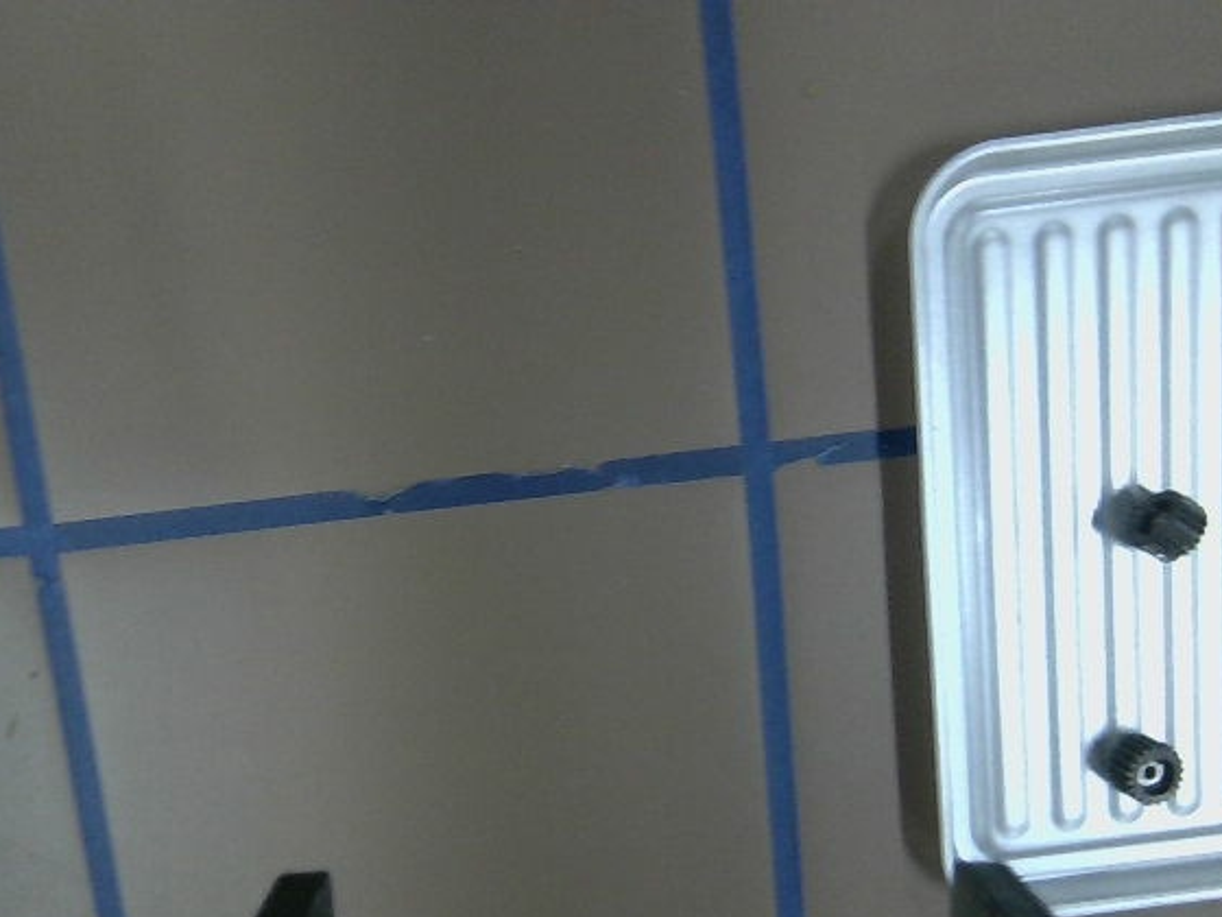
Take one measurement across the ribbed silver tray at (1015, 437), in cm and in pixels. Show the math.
Actual span ≈ 26.4 cm
Edges: (1082, 132), (1082, 915)
Span in pixels = 915 − 132 = 783 px
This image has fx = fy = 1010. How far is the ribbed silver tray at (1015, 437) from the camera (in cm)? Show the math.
Distance from the camera = focal length × actual span / span in pixels = 1010 × 26.4 / 783 = 34.1 cm
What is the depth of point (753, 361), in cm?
33.2
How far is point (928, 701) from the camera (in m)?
0.351
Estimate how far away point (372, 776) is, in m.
0.355
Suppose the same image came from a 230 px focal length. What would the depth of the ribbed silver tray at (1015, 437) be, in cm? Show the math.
Distance from the camera = focal length × actual span / span in pixels = 230 × 26.4 / 783 = 7.8 cm
